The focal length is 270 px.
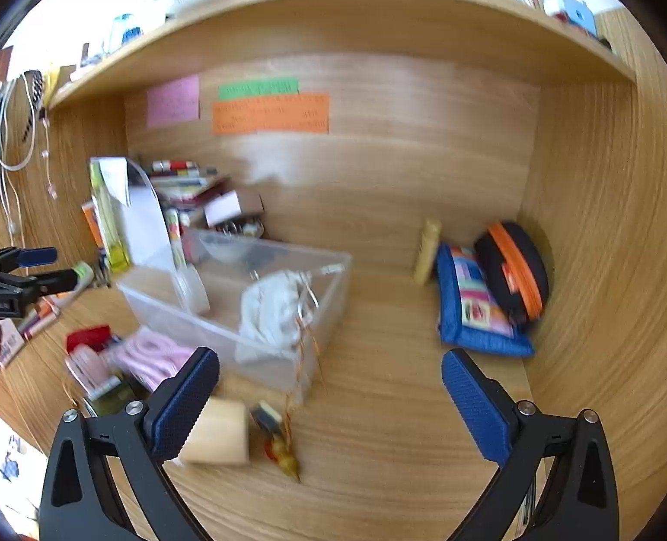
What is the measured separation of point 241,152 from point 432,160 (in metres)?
0.312

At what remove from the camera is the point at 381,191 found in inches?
15.67

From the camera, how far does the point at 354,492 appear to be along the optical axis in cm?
16.0

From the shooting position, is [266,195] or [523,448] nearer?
[523,448]

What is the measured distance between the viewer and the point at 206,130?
1.294 feet

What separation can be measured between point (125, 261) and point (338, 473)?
0.510 metres

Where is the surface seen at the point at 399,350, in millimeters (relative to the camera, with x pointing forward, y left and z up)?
(299, -78, -94)

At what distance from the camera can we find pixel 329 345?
0.995ft

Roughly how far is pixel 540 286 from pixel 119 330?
1.772ft

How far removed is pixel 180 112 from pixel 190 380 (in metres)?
0.511

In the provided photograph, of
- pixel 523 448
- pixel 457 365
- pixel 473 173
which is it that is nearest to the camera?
pixel 523 448

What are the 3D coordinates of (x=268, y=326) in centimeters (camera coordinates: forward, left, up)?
(26.7, 6.8, -5.8)

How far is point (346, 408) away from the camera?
0.765 feet

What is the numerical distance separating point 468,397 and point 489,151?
37.7cm

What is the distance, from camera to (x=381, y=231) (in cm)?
43.2

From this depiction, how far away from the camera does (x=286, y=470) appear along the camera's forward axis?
168mm

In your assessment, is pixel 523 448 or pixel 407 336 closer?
pixel 523 448

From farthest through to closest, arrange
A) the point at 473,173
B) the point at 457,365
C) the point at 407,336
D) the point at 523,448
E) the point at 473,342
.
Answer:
the point at 473,173 > the point at 407,336 > the point at 473,342 > the point at 457,365 > the point at 523,448

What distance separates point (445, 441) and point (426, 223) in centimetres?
28.8

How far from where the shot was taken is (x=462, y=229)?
393 millimetres

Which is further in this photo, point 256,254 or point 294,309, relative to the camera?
point 256,254

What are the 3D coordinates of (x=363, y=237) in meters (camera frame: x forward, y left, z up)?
(0.444, -0.050, 0.055)

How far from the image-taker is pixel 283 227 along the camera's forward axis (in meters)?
0.464
